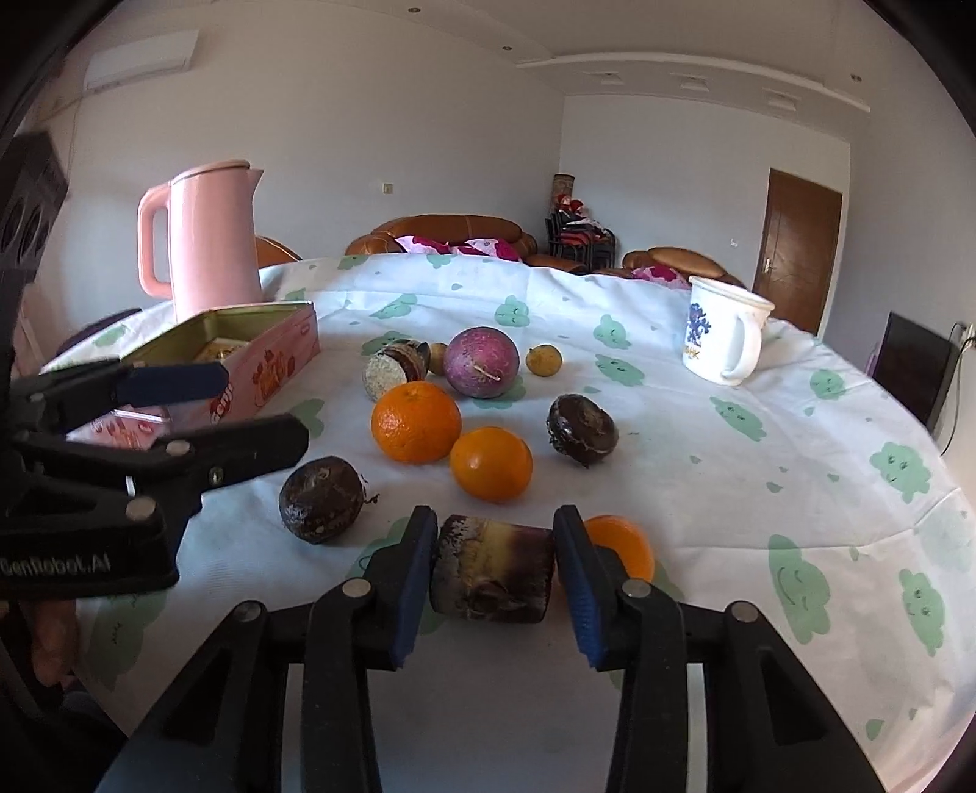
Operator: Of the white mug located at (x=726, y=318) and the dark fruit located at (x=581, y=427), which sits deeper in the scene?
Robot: the white mug
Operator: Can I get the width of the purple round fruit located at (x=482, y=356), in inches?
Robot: around 2.0 in
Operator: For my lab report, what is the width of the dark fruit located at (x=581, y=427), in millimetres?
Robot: around 41 mm
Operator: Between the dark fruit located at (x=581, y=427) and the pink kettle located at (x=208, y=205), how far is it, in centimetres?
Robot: around 49.7 cm
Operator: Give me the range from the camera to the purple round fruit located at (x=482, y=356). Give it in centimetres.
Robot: around 23.7 cm
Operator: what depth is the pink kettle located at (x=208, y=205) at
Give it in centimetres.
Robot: around 30.6 cm
